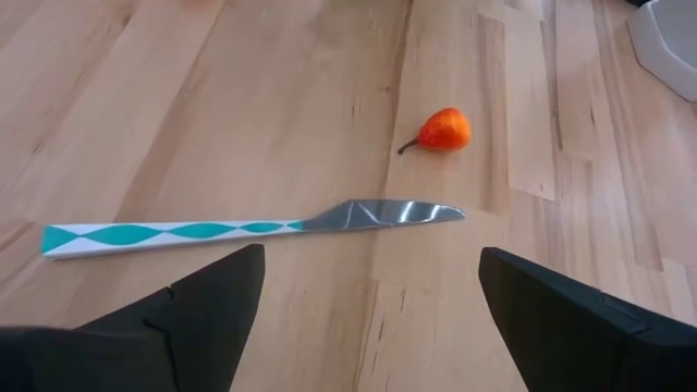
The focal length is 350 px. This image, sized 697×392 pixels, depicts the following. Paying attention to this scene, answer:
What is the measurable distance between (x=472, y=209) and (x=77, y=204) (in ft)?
0.757

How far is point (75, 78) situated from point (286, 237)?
5.96 inches

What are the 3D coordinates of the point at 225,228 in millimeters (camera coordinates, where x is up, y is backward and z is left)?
(-16, -183, 62)

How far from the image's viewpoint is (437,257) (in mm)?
220

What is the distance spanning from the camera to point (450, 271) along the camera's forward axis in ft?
0.720

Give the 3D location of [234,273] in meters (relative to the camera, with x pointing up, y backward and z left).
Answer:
(-0.018, -0.085, 0.027)

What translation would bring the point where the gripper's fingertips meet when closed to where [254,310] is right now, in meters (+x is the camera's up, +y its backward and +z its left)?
(-0.013, 0.010, 0.036)

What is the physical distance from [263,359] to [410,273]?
3.72 inches

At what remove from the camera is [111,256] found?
171 millimetres

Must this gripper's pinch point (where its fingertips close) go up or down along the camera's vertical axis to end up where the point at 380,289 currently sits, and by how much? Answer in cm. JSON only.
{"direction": "down", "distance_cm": 3.4}

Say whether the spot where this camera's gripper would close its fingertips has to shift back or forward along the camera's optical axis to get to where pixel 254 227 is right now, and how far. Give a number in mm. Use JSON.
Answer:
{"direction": "forward", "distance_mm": 79}

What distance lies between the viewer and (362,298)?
19.8 cm

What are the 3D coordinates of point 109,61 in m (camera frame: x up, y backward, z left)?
(0.082, -0.209, 0.142)

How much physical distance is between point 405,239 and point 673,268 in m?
0.228

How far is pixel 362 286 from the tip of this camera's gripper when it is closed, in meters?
0.097

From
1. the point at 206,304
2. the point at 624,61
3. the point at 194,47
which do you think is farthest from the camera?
the point at 624,61

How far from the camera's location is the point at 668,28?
35.2 centimetres

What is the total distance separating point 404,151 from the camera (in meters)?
0.243

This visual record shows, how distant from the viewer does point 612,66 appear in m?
0.356

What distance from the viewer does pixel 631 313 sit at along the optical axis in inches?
2.53

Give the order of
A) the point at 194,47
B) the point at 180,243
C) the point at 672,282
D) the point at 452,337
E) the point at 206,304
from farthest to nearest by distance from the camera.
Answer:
the point at 672,282
the point at 194,47
the point at 452,337
the point at 180,243
the point at 206,304

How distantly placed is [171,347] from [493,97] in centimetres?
29.6

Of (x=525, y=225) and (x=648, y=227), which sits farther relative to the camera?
(x=648, y=227)

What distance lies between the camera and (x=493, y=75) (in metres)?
0.300

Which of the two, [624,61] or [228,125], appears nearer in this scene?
[228,125]

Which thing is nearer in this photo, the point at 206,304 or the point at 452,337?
the point at 206,304

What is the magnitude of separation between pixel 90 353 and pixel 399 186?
0.201m
